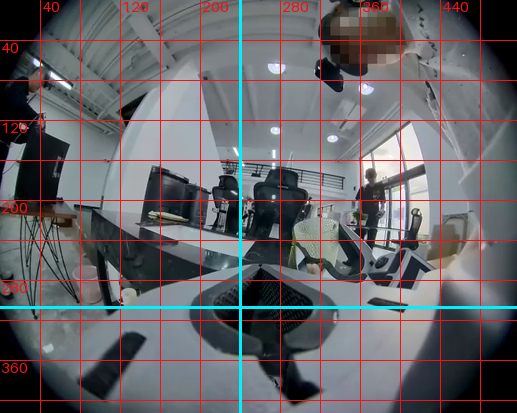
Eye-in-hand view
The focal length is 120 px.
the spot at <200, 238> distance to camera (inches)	24.7
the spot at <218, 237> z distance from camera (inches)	23.7
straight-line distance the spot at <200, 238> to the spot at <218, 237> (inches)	5.0
